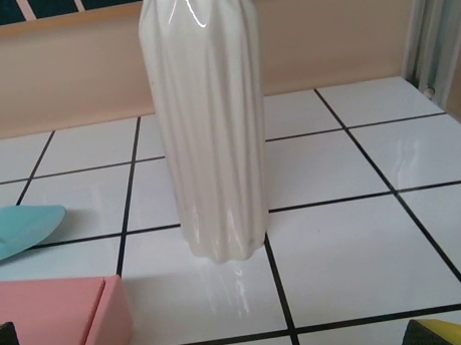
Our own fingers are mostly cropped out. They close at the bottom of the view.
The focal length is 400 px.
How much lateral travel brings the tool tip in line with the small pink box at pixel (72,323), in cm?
6.1 cm left
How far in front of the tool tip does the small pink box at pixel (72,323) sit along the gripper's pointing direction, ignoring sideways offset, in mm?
67 mm
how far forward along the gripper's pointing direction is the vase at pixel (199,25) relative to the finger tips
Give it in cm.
11.4 cm
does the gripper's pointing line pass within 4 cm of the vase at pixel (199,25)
no
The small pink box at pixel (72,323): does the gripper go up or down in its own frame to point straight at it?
down
